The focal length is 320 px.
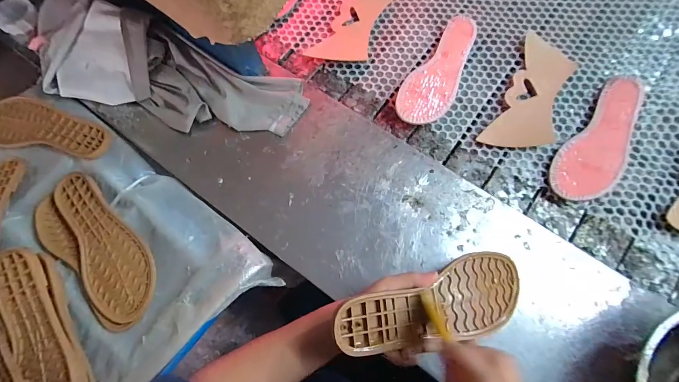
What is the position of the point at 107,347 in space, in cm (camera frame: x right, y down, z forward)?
(-29.1, 19.6, 40.2)

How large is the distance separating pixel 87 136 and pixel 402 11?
562mm

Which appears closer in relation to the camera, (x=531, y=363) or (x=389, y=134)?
(x=531, y=363)

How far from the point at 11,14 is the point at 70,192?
37.6 centimetres

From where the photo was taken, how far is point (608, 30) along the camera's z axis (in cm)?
54.6

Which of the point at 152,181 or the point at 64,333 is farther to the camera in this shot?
the point at 152,181

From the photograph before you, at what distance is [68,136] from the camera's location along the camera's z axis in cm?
49.5

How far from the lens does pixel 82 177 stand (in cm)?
47.7

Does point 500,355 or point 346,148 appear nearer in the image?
point 500,355

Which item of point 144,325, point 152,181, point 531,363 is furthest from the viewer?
point 152,181

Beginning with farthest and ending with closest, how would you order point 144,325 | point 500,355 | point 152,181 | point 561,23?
point 561,23 → point 152,181 → point 144,325 → point 500,355

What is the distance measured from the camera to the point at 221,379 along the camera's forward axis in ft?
1.16

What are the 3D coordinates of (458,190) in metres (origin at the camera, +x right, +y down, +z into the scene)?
(0.165, 0.000, 0.443)

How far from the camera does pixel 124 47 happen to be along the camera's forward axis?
0.48 metres

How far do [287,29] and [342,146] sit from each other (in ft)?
0.89

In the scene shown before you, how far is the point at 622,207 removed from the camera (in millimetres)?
437

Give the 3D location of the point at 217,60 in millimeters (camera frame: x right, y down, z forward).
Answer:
(-187, -200, 492)

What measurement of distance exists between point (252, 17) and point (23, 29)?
0.49 metres

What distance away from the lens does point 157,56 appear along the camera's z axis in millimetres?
490

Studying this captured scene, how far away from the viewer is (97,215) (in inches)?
17.53

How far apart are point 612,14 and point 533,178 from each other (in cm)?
35.3

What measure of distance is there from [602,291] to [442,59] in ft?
1.30

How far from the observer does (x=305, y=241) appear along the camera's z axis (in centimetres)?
43.2
